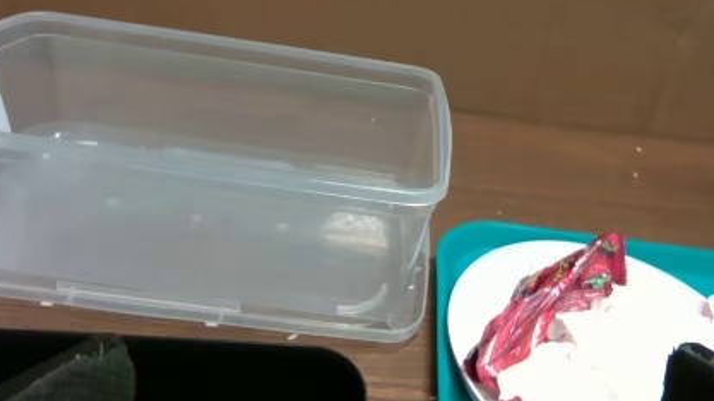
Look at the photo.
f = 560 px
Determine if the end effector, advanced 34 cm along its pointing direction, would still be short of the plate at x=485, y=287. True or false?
false
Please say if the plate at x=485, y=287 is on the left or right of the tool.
The plate at x=485, y=287? right.
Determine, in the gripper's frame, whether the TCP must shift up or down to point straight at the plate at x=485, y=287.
Go down.
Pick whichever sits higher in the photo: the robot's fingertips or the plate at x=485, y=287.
The plate at x=485, y=287 is higher in the photo.
